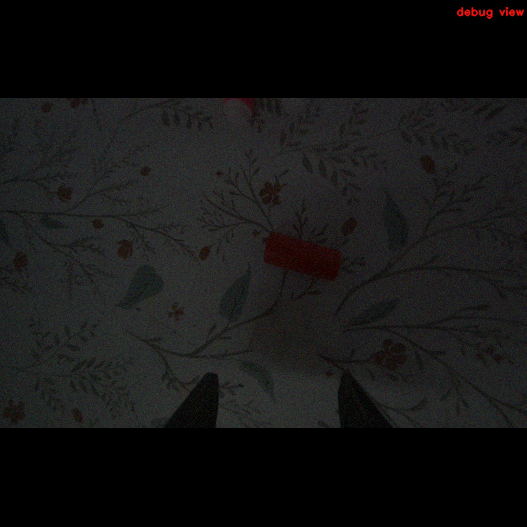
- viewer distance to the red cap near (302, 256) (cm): 10.6
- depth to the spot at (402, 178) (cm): 11.0
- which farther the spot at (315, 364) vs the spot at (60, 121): spot at (60, 121)
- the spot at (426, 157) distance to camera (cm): 10.8
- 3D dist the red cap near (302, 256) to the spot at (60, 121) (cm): 17.9
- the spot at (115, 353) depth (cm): 14.2
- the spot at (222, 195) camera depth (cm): 12.9
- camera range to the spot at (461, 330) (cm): 10.4
